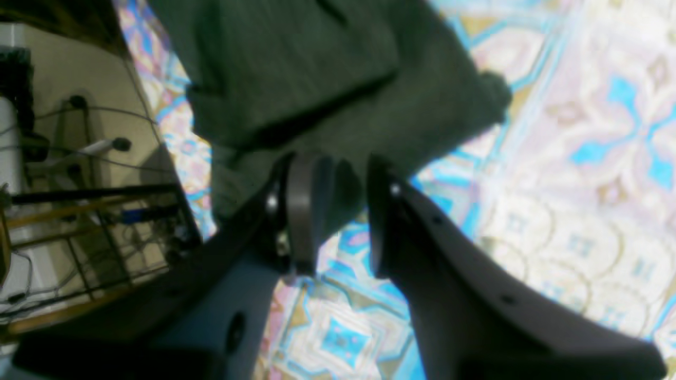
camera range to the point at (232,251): 0.071m
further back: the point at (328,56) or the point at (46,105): The point at (46,105)
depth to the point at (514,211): 0.152m
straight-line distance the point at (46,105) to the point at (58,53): 0.298m
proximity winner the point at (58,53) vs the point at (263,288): The point at (263,288)
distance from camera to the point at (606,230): 0.137m
